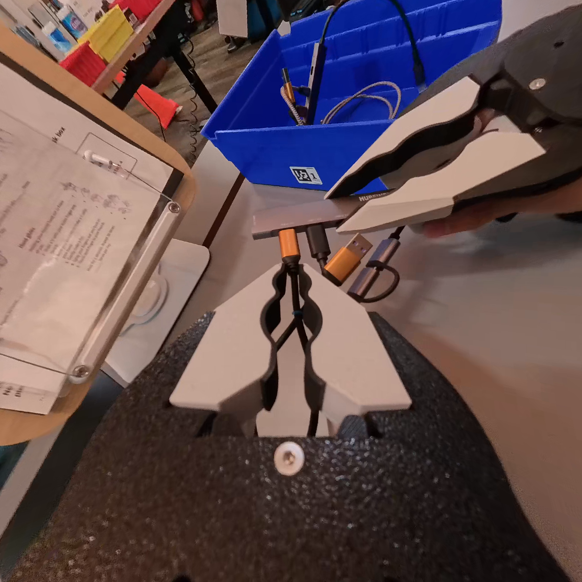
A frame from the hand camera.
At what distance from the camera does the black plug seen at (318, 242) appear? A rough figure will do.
Approximately 15cm.
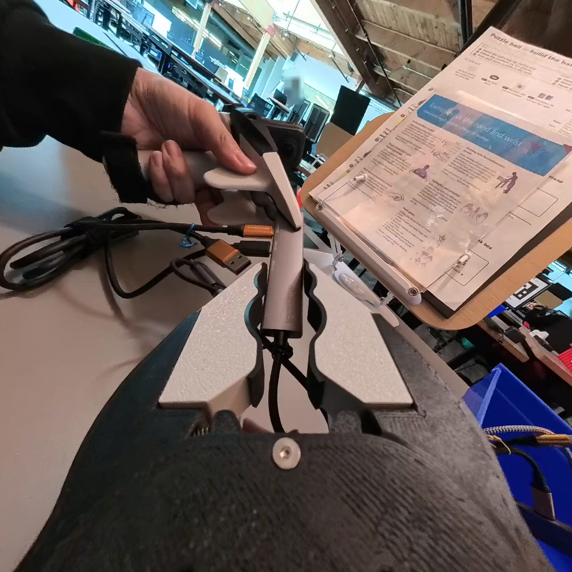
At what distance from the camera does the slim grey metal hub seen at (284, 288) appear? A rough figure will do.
Approximately 14cm.
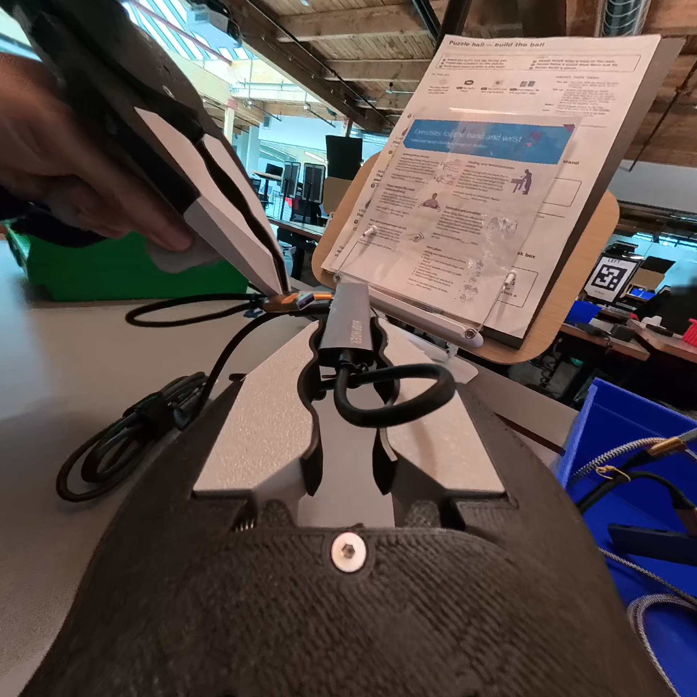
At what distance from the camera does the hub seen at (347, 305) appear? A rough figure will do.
Approximately 15cm.
